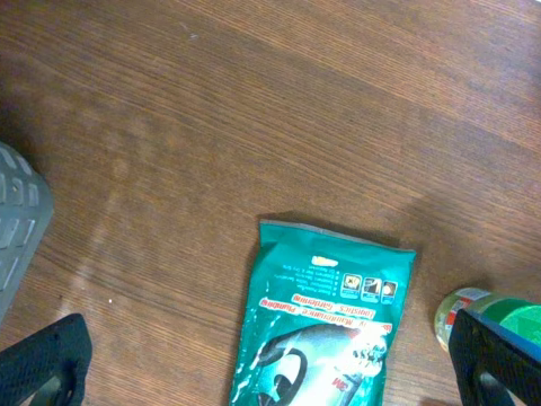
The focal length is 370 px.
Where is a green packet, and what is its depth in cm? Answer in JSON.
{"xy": [330, 277], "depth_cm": 31.1}
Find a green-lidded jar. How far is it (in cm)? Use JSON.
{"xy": [533, 320], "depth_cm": 25.6}
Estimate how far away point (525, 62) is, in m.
0.364
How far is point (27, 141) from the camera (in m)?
0.333
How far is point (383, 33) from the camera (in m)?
0.360
